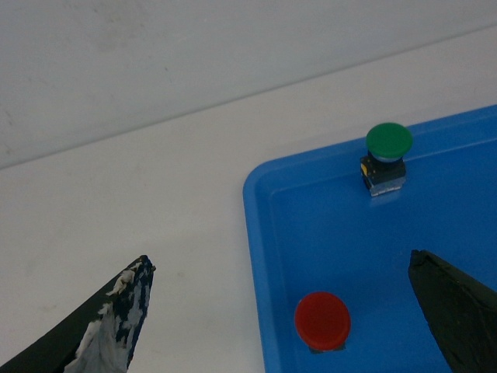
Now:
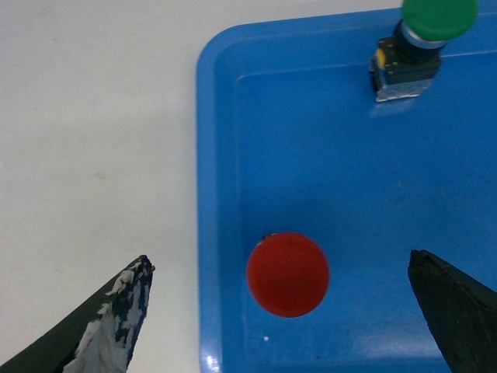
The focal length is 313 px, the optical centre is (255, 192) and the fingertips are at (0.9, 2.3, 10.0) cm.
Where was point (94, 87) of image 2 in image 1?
[172, 212]
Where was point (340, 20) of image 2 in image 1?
[333, 149]
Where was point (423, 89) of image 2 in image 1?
[402, 183]
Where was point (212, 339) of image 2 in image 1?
out of view
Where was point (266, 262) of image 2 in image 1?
[305, 311]
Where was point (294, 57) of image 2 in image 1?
[309, 174]
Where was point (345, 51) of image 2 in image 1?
[342, 166]
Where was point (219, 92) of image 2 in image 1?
[260, 206]
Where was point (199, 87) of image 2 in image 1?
[246, 205]
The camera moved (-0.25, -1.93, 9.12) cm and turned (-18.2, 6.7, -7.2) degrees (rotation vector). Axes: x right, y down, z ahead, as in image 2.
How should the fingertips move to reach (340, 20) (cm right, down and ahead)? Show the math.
In image 1: (333, 149)
Lens distortion: small
With the camera's turn undone = (333, 149) rotated by (18.2, -6.7, 7.2) degrees = (312, 51)
Parallax in y = 51 - 20 = 31 px
Pixels from centre = 51 - 192 = -141 px
Depth = (focal length * move down - pixels from centre * move ahead) / parallax = (313 * (-1.93) - (-141) * 9.12) / 31 = (-604.09 - (-1285.92)) / 31 = 681.83 / 31 = 22.0 cm
Right of the camera ~ 6.1 cm
Down from the camera ~ -12.2 cm
Offset = (right, down, depth) - fingertips = (6.1, -12.2, 22.0) - (0.9, 2.3, 10.0) = (5.2, -14.5, 12.0) cm
Between the fingers? no
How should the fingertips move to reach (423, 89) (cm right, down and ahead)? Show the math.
In image 1: (402, 183)
Lens distortion: small
With the camera's turn undone = (402, 183) rotated by (18.2, -6.7, 7.2) degrees = (372, 99)
Parallax in x = 372 - 423 = -51 px
Pixels from centre = 372 - 255 = 117 px
Depth = (focal length * move right - pixels from centre * move ahead) / parallax = (313 * (-0.25) - 117 * 9.12) / (-51) = (-78.25 - 1067.04) / (-51) = -1145.29 / (-51) = 22.5 cm
Right of the camera ~ 12.2 cm
Down from the camera ~ -7.5 cm
Offset = (right, down, depth) - fingertips = (12.2, -7.5, 22.5) - (0.9, 2.3, 10.0) = (11.3, -9.8, 12.5) cm
Between the fingers? no
